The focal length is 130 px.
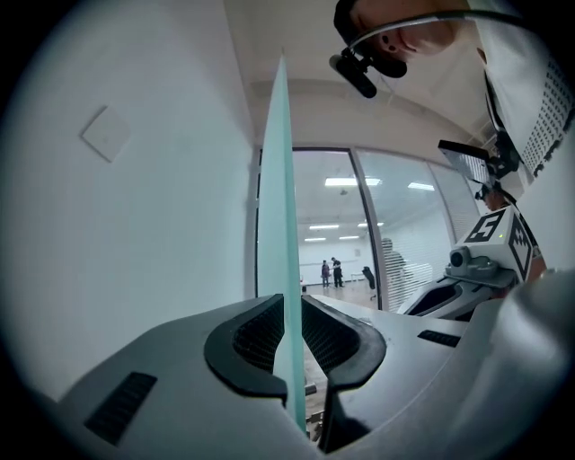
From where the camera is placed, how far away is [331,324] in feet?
0.21

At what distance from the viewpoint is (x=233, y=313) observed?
0.07 m

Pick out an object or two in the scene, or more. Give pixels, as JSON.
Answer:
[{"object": "glass door", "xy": [280, 179]}]

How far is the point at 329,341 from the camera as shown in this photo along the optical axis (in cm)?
6.2

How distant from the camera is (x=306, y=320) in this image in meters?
0.09

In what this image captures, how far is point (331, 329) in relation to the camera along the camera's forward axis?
64 millimetres
